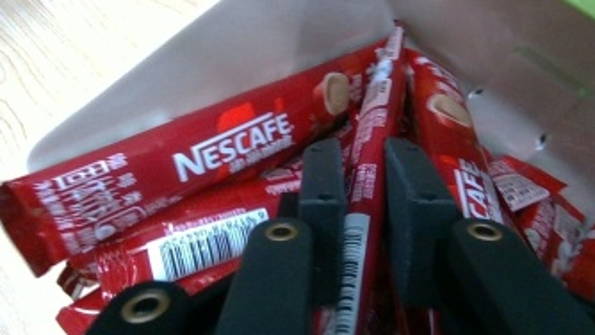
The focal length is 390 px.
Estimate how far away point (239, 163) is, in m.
0.109
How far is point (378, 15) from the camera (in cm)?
13.7
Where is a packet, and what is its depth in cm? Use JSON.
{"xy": [63, 207], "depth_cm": 8.6}
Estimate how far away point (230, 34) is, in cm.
10.2
